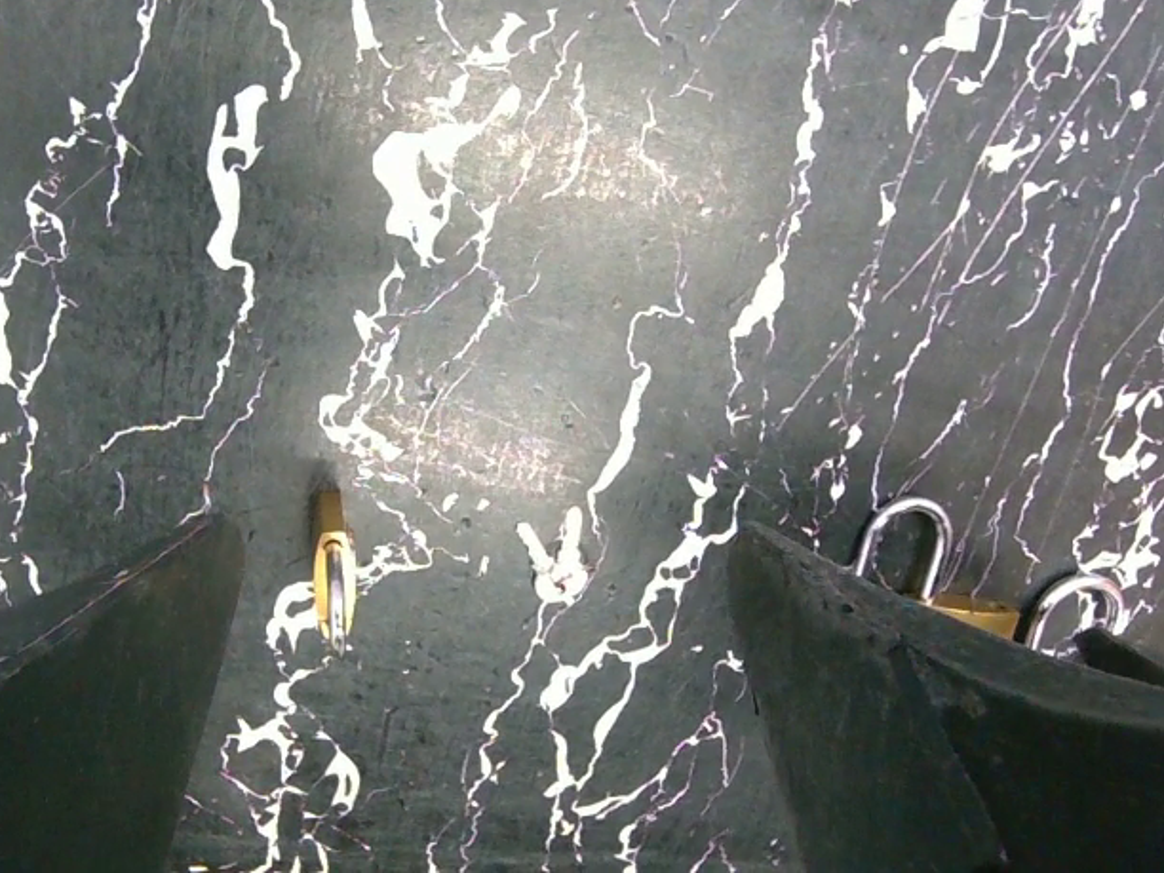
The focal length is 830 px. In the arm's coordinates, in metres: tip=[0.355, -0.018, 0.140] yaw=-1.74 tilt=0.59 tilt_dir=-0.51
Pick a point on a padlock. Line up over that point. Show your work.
Padlock: pixel (1085, 582)
Going straight down, the gripper lands at: (396, 360)
Offset right in the image: about 0.293 m
Offset up in the image: about -0.111 m
Image right, in the arm's axes = (cos(yaw), sin(yaw)) = (cos(-1.74), sin(-1.74)) = (-0.168, -0.986)
Image up, in the arm's axes = (-sin(yaw), cos(yaw)) = (0.986, -0.168)
Move = offset right * image right + offset up * image up = 0.293 * (-0.168, -0.986) + (-0.111) * (0.986, -0.168) = (-0.159, -0.270) m
New position = tip + move = (0.355, -0.018) + (-0.159, -0.270) = (0.196, -0.288) m
Distance to move = sqrt((-0.159)^2 + (-0.270)^2) = 0.313 m
Lined up to begin with (within 0.02 m)? 0.313 >= 0.02, so no
